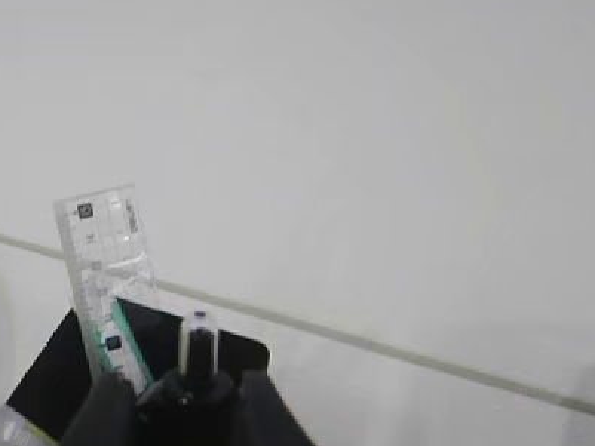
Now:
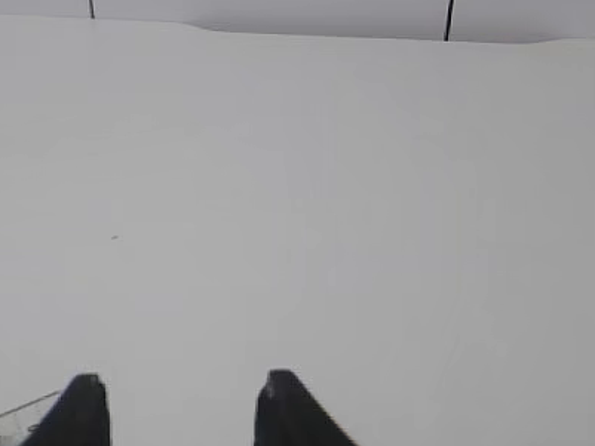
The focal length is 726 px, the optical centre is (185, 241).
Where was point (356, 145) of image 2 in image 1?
[345, 25]
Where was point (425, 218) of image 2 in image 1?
[393, 95]
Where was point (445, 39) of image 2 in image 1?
out of view
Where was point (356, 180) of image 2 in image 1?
[340, 57]
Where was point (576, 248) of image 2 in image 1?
[512, 128]
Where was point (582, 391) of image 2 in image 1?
[486, 239]
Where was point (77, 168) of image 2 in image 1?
[95, 29]
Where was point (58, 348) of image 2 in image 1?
[81, 183]
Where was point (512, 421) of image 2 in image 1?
[428, 257]
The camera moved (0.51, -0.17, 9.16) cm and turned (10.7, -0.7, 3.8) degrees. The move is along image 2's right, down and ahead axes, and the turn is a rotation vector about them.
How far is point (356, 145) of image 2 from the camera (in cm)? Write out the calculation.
In image 1: (345, 25)
Lens distortion: small
Without the rotation = (345, 25) rotated by (-10.7, 0.7, -3.8) degrees = (338, 156)
Disparity in x = 338 − 356 = -18 px
Pixels from centre = 338 − 185 = 153 px
Depth = (focal length × move right − pixels from centre × move ahead) ÷ disparity = (726 × 0.51 − 153 × 9.16) ÷ (-18) = (370.26 − 1401.48) ÷ (-18) = -1031.22 ÷ (-18) = 57.3 cm
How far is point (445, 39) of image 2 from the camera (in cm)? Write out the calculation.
In image 1: out of view, so can't triangulate
Depth ≈ 76.2 cm
